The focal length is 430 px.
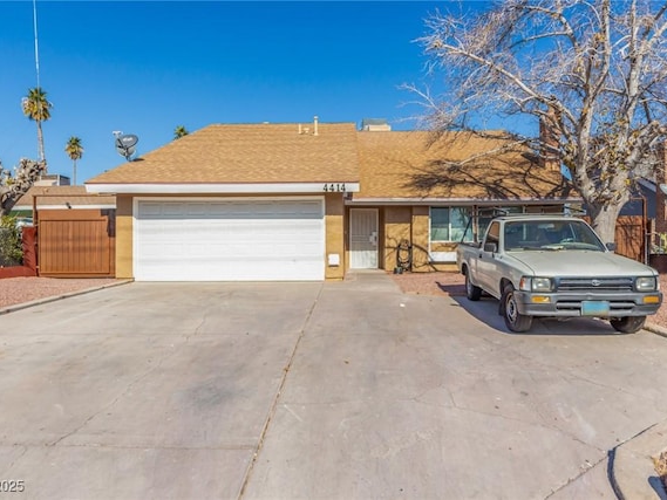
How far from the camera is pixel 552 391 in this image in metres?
4.37

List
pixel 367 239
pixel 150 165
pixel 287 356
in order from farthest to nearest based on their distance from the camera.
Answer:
pixel 367 239
pixel 150 165
pixel 287 356

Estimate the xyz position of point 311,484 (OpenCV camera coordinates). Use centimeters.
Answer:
(-15, 160, 291)

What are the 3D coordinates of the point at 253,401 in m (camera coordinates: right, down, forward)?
(-0.78, 1.48, 4.17)

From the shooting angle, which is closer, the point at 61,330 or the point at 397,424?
the point at 397,424

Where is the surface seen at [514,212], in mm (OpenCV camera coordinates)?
(6435, -1335, 15244)

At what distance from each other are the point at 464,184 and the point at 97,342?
12.9 metres

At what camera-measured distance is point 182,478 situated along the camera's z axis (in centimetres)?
296

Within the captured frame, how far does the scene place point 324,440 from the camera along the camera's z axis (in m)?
3.45

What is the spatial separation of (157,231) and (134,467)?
10.5 meters

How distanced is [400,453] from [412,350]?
259 centimetres

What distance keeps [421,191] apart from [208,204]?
23.7 ft

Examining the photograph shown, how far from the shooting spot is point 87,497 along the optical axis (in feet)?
9.08

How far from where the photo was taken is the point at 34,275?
1312 cm

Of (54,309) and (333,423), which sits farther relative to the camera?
(54,309)

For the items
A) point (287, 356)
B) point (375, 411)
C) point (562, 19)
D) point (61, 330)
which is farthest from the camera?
point (562, 19)

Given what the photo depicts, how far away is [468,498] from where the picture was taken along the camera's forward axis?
2767mm

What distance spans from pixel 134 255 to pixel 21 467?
33.9 feet

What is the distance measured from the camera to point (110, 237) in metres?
12.8

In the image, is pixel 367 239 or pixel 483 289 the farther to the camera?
pixel 367 239

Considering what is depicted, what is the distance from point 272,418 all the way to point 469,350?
3078 mm

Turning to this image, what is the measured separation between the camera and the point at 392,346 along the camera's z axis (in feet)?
19.6

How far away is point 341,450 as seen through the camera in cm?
330
